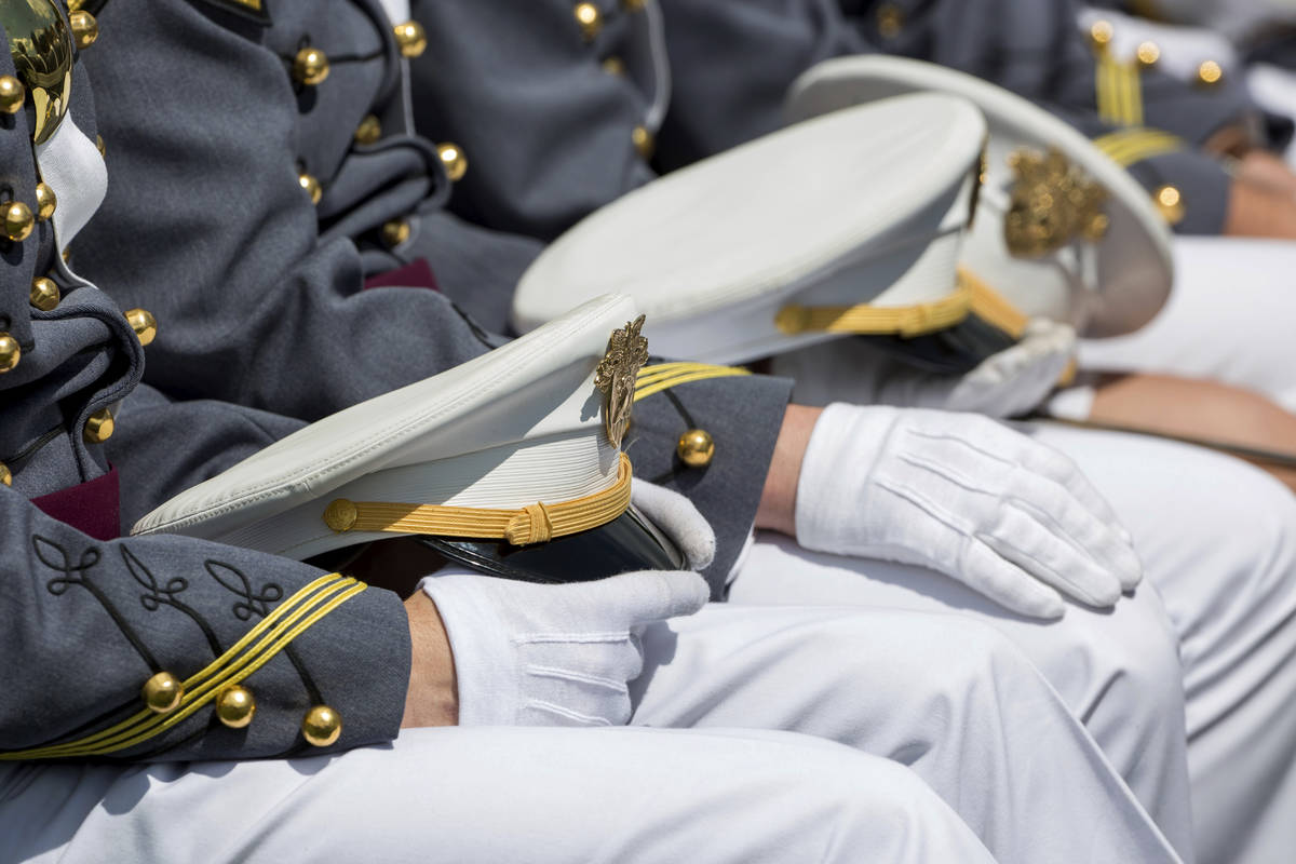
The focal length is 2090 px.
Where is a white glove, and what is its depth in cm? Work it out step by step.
Location: (961, 505)
Edges: (806, 456), (1141, 567)
Size in the image = sqrt((1141 - 806)^2 + (567 - 456)^2) = 353 px
Real size: about 20.8 cm
Depth = focal length * real size / size in the image = 2090 * 20.8 / 353 = 123.2 cm
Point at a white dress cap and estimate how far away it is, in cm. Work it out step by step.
Location: (440, 450)
Edges: (132, 532), (630, 393)
Size in the image = sqrt((630 - 132)^2 + (532 - 393)^2) = 517 px
Real size: about 26.1 cm
Depth = focal length * real size / size in the image = 2090 * 26.1 / 517 = 105.5 cm
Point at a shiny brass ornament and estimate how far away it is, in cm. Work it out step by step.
Location: (621, 377)
Edges: (611, 443), (630, 322)
Size in the image = sqrt((630 - 611)^2 + (443 - 322)^2) = 122 px
Real size: about 6.4 cm
Depth = focal length * real size / size in the image = 2090 * 6.4 / 122 = 109.6 cm
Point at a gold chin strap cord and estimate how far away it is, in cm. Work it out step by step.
Location: (487, 518)
Edges: (326, 524), (624, 511)
Size in the image = sqrt((624 - 326)^2 + (524 - 511)^2) = 298 px
Real size: about 15.2 cm
Depth = focal length * real size / size in the image = 2090 * 15.2 / 298 = 106.6 cm
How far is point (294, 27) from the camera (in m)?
1.28
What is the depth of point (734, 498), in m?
1.26
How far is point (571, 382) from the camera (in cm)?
106.1
